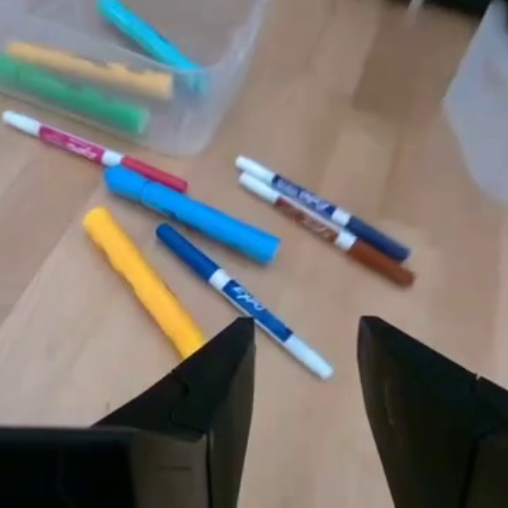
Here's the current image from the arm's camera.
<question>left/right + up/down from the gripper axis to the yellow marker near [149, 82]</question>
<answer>The sideways and vertical offset from the gripper's axis to the yellow marker near [149, 82] is 7.2 centimetres left and 6.1 centimetres up.</answer>
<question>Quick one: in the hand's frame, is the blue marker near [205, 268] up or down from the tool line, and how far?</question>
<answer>The TCP, moving up or down in the end effector's frame to center on the blue marker near [205, 268], needs to go 4.6 centimetres down.</answer>
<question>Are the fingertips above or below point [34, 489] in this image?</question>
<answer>In the image, the fingertips are above point [34, 489].</answer>
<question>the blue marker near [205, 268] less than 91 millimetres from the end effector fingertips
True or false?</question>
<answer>false</answer>
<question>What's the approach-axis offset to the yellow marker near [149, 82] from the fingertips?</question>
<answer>To be level with the yellow marker near [149, 82], the gripper must still advance 19.7 centimetres.</answer>
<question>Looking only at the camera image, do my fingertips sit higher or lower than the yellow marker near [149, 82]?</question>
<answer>The fingertips are lower in the camera image.</answer>
